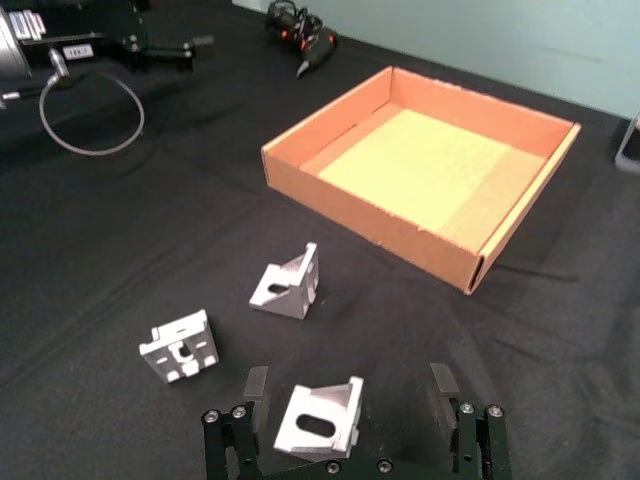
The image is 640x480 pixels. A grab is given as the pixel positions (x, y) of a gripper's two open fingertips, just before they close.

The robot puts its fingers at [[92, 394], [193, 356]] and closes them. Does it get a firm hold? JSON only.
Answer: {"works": false, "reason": "finger_hits_object"}

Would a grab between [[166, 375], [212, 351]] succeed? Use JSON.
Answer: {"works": false, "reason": "too_narrow"}

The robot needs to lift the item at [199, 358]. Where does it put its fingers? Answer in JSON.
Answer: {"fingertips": [[133, 393], [241, 335]]}

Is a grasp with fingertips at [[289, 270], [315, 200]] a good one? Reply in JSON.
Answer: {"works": false, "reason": "blocked"}

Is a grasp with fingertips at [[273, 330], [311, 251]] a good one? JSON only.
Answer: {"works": true}

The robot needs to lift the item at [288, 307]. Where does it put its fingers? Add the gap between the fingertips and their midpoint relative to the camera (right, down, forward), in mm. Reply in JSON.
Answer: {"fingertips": [[287, 341], [319, 248]], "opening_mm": 77, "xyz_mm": [-10, 33, 265]}

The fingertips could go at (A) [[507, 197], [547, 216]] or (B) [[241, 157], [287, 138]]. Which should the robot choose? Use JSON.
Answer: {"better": "A", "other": "misses"}

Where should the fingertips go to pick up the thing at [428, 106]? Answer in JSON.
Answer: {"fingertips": [[508, 201], [542, 215]]}

